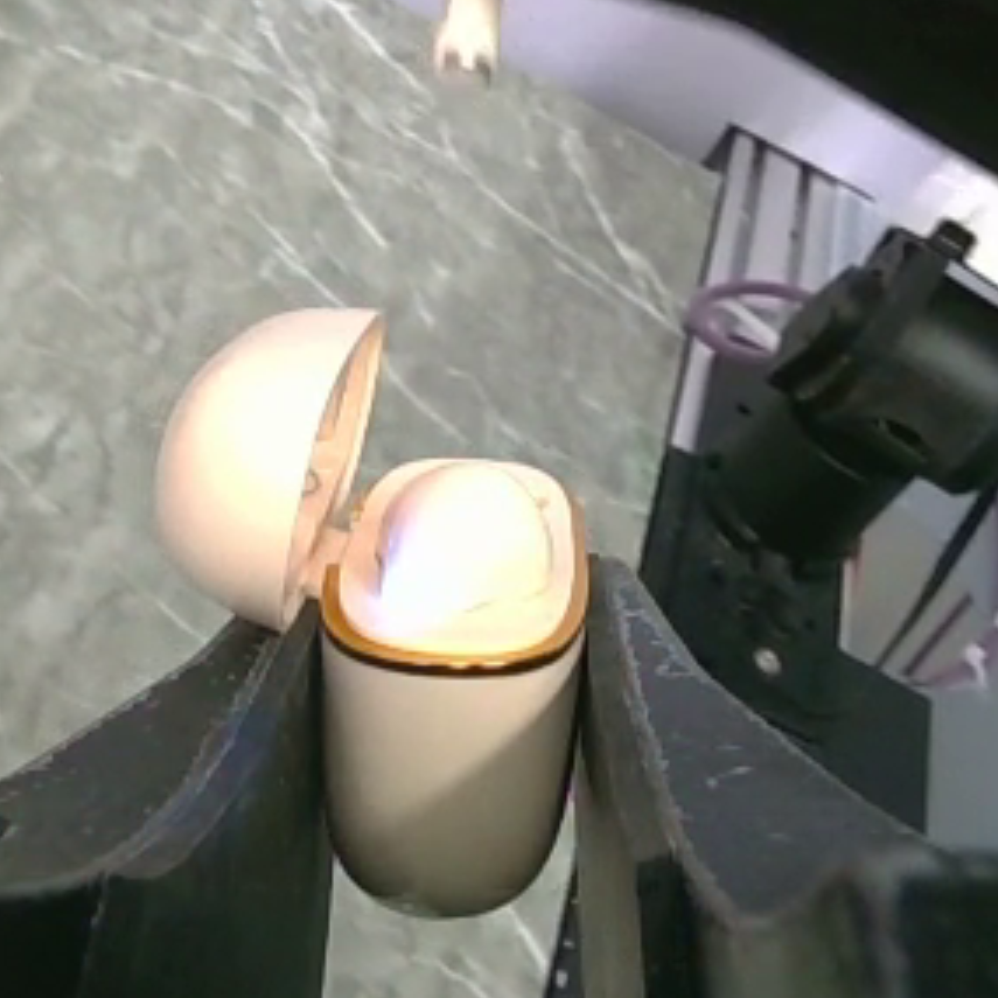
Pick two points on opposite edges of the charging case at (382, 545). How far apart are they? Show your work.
Physical span ≈ 5.2 cm
Endpoints: (260, 327), (551, 846)
Span in the image = sqrt((551 - 260)^2 + (846 - 327)^2) = 595 px
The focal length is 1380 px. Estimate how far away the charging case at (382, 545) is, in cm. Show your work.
Depth = focal length * physical span / span in the image = 1380 * 5.2 / 595 = 12.1 cm
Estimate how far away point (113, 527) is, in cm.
42.7
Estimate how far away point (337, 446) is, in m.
0.120
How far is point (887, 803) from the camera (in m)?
0.482
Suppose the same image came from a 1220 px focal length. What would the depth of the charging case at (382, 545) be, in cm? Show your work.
Depth = focal length * physical span / span in the image = 1220 * 5.2 / 595 = 10.7 cm
